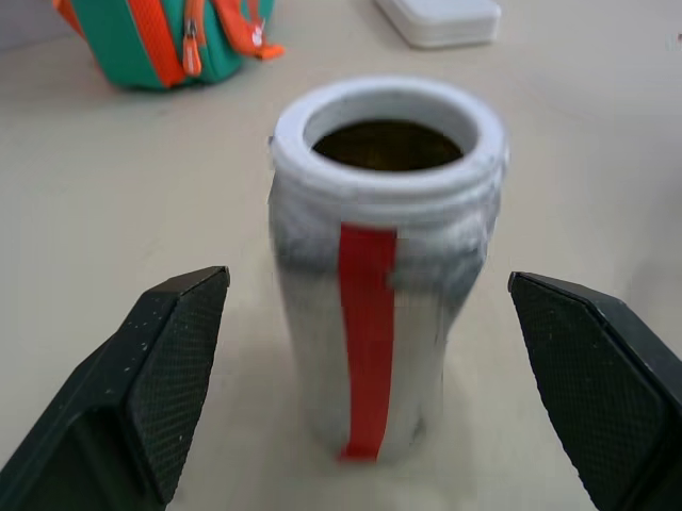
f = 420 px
**Question:** Estimate how far point (x=337, y=254) lies from point (x=392, y=218) in the physical scene. (in inches)
**Answer:** 0.5

**Question:** Tell me the distance from the viewpoint to point (x=337, y=254). (in inches)
**Answer:** 2.9

**Question:** Say the depth of point (x=393, y=248). (in inches)
**Answer:** 2.8

**Question:** Pick the farther one: point (x=465, y=452) or point (x=392, y=218).
**Answer:** point (x=465, y=452)

**Question:** Determine the distance from point (x=465, y=452) to point (x=461, y=291). (in inches)
**Answer:** 2.4

**Question:** Length of the straight line joining point (x=390, y=149) and point (x=393, y=248) in inches?
**Answer:** 1.1

**Question:** Estimate how far from the lens point (x=461, y=291) is. (in inches)
**Answer:** 3.5

